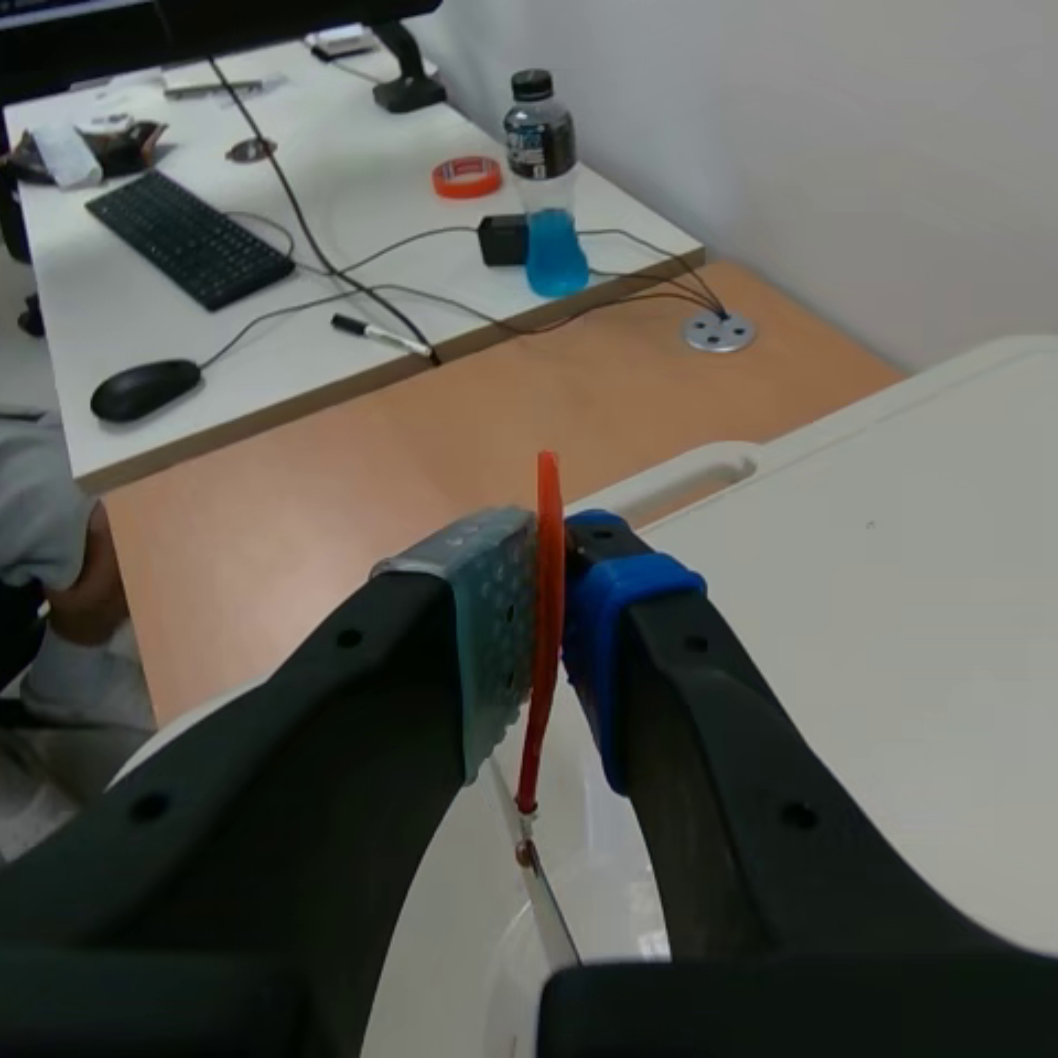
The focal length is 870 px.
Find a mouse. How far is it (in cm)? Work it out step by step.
Location: (146, 386)
Opposite edges: (93, 413), (194, 363)
Apparent size = √((194 - 93)² + (413 - 363)²) = 113 px
Physical size ≈ 10.5 cm
Distance = focal length × physical size / apparent size = 870 × 10.5 / 113 = 80.8 cm
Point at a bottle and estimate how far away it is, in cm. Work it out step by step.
Location: (538, 126)
Opposite edges: (534, 69), (556, 295)
Apparent size = √((556 - 534)² + (295 - 69)²) = 227 px
Physical size ≈ 22.6 cm
Distance = focal length × physical size / apparent size = 870 × 22.6 / 227 = 86.6 cm
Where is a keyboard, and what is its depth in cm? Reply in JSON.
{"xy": [201, 247], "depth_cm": 105.8}
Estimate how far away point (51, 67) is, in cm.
103.4
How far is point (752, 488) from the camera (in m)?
0.42
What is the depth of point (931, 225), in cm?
73.1
